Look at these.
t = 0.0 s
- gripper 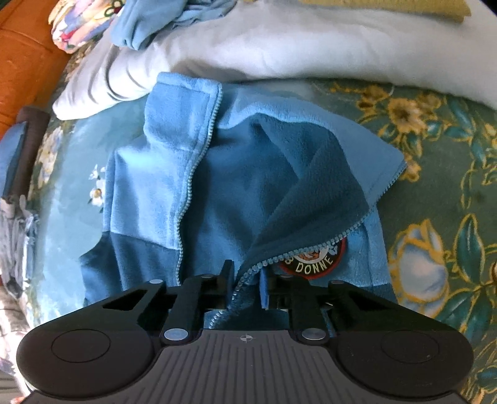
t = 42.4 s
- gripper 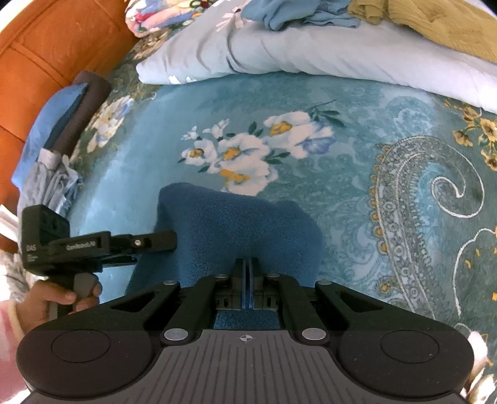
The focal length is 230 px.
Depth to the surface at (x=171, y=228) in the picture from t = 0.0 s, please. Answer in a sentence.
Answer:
It's about 221 mm away.
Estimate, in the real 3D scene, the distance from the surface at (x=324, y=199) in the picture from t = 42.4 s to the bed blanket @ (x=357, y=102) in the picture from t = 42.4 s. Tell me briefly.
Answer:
About 152 mm apart.
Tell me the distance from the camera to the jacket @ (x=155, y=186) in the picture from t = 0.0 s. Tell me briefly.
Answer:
244 mm or so.
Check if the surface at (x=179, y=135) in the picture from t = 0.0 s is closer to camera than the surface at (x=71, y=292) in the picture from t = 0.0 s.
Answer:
yes
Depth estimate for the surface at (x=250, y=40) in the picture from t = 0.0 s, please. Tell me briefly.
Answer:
Looks like 201 mm.
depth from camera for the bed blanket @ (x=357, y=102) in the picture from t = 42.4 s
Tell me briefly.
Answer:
About 261 mm from the camera.
